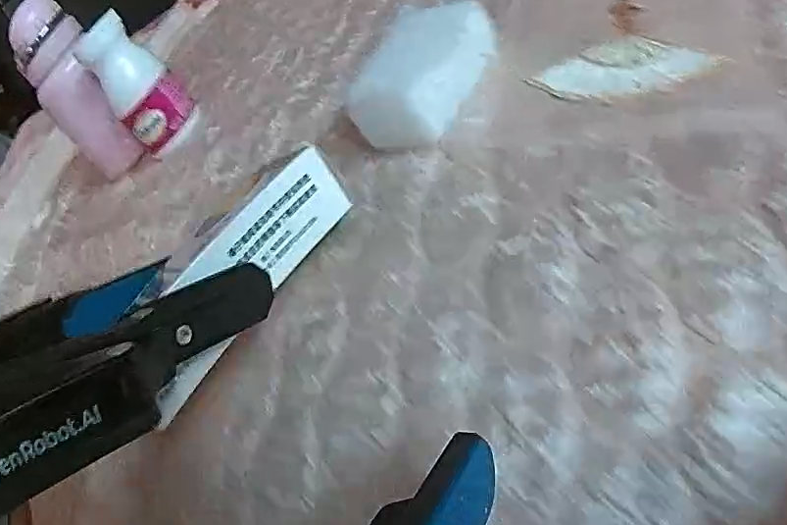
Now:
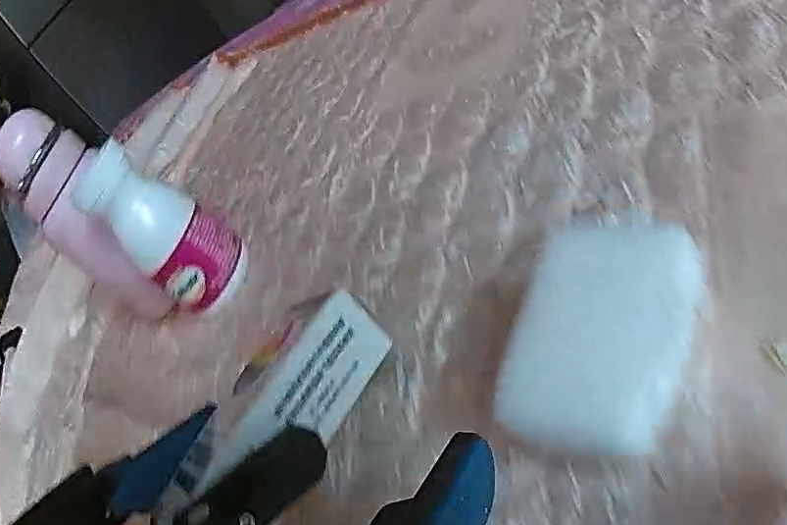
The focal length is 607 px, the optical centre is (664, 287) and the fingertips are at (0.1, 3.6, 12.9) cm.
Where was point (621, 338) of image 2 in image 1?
[423, 50]
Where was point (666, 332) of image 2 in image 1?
[452, 48]
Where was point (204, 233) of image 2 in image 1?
[170, 86]
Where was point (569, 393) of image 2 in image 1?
[386, 78]
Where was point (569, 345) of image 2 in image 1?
[389, 58]
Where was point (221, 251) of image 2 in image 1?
[180, 101]
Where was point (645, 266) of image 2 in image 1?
[448, 17]
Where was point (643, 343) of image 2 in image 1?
[434, 52]
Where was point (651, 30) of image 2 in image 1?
out of view
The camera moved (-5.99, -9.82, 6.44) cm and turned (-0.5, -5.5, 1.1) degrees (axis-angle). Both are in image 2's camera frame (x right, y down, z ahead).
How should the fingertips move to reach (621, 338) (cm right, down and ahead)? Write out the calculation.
Same point in image 1: (423, 50)
Lens distortion: too large to triangulate
Estimated depth ≈ 13.7 cm
Right of the camera = (x - centre x) * depth / focal length = (621 - 664) * 13.7 / 607 = -1.0 cm
Down from the camera = (y - centre y) * depth / focal length = (338 - 287) * 13.7 / 607 = 1.2 cm
From the fingertips = (right, down, depth) - fingertips = (-1.0, 1.2, 13.7) - (0.1, 3.6, 12.9) = (-1.1, -2.4, 0.8) cm
Between the fingers? no
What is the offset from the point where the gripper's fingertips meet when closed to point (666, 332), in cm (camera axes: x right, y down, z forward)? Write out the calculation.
Same point in image 1: (452, 48)
Lens distortion: too large to triangulate
Estimated depth ≈ 13.6 cm
Right of the camera = (x - centre x) * depth / focal length = (666 - 664) * 13.6 / 607 = 0.0 cm
Down from the camera = (y - centre y) * depth / focal length = (332 - 287) * 13.6 / 607 = 1.0 cm
From the fingertips = (right, down, depth) - fingertips = (0.0, 1.0, 13.6) - (0.1, 3.6, 12.9) = (-0.1, -2.6, 0.7) cm
Between the fingers? no
